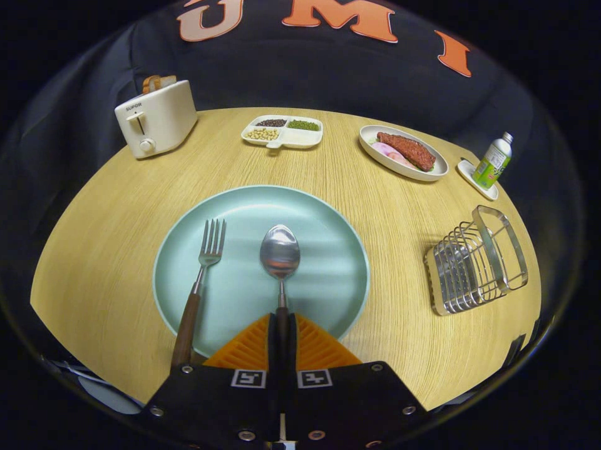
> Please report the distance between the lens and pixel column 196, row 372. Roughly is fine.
5 cm, roughly.
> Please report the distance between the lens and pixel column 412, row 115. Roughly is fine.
51 cm, roughly.
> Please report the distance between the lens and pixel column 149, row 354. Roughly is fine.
12 cm, roughly.
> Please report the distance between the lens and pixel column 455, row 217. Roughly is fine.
27 cm, roughly.
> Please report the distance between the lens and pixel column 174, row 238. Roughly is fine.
18 cm, roughly.
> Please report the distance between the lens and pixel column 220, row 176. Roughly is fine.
29 cm, roughly.
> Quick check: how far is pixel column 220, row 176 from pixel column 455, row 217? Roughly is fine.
Straight line: 38 cm.
